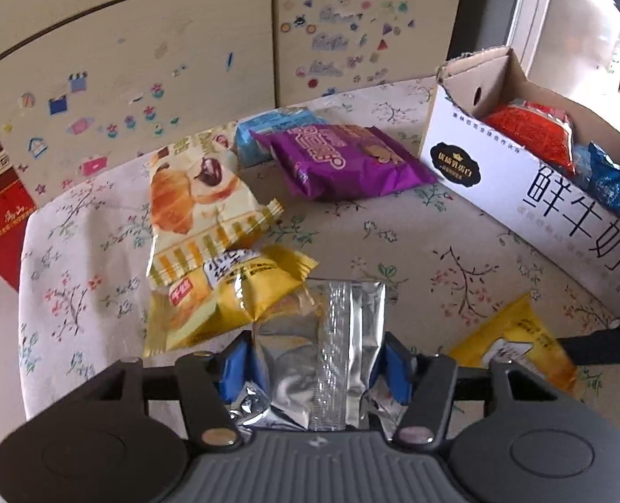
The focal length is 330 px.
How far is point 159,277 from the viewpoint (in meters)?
0.164

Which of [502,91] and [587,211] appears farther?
[502,91]

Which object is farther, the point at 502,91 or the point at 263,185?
the point at 502,91

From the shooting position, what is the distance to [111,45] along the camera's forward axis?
0.194 metres

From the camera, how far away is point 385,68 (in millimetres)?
362

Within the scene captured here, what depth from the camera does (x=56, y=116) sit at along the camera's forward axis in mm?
204

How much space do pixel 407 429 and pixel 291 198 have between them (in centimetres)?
19.4

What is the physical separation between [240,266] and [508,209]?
0.186 metres

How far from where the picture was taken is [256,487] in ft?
0.152

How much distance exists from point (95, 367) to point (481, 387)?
0.185 m

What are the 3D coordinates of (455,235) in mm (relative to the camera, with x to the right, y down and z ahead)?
(99, -11, 213)

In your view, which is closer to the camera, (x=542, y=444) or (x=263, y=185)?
(x=542, y=444)

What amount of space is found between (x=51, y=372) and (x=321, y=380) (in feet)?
0.538

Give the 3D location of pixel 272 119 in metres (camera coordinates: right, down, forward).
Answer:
(-0.035, -0.124, 0.296)

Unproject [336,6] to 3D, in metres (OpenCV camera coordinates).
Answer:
(0.025, -0.247, 0.269)

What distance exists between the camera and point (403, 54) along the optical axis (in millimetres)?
357

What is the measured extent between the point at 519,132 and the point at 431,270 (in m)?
0.169

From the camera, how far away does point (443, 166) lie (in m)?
0.231

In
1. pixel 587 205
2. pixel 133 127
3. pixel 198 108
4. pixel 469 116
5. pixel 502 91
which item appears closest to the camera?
pixel 587 205

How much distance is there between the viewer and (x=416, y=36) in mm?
343

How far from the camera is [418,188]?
9.53 inches

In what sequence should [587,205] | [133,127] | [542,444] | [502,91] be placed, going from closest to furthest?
[542,444] → [587,205] → [133,127] → [502,91]

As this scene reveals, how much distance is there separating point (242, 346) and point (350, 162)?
0.139m
